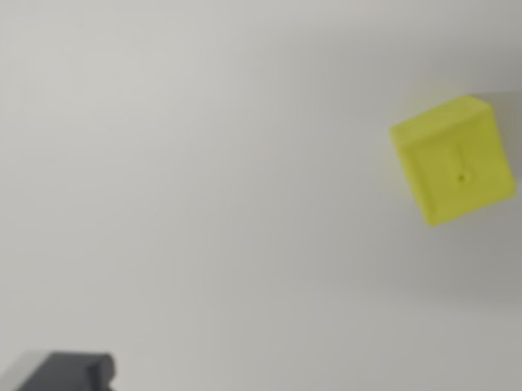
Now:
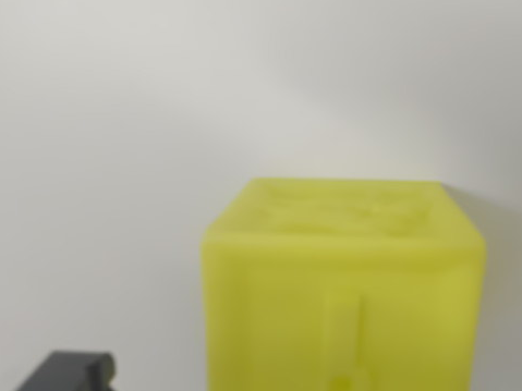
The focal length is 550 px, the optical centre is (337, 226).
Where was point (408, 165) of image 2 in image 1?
[453, 91]
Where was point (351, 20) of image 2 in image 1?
[407, 45]
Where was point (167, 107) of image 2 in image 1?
[348, 113]
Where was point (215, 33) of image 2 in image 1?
[357, 76]
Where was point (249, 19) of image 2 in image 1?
[367, 64]
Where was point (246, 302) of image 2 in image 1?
[422, 160]
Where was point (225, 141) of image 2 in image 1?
[376, 116]
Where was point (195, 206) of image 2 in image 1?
[374, 148]
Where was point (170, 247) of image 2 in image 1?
[370, 170]
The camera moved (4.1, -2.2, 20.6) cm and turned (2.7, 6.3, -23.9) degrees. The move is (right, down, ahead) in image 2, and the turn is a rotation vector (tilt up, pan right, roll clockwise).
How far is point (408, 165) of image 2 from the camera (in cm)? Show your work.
In image 1: (453, 91)
Lens distortion: small
Without the rotation = (453, 91) rotated by (-2.7, -6.3, 23.9) degrees = (430, 164)
Disparity in x = 430 - 408 = 22 px
Pixels from centre = 430 - 337 = 93 px
Depth = (focal length · move right - pixels from centre · move ahead) / disparity = (550 · 4.1 - 93 · 20.6) / 22 = (2255 - 1915.8) / 22 = 339.2 / 22 = 15.4 cm
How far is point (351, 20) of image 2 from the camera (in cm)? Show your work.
In image 1: (407, 45)
Lens distortion: small
Without the rotation = (407, 45) rotated by (-2.7, -6.3, 23.9) degrees = (407, 105)
Disparity in y = 105 - 20 = 85 px
Pixels from centre = 105 - 226 = -121 px
Depth = (focal length · move down - pixels from centre · move ahead) / disparity = (550 · (-2.2) - (-121) · 20.6) / 85 = (-1210 - (-2492.6)) / 85 = 1282.6 / 85 = 15.1 cm
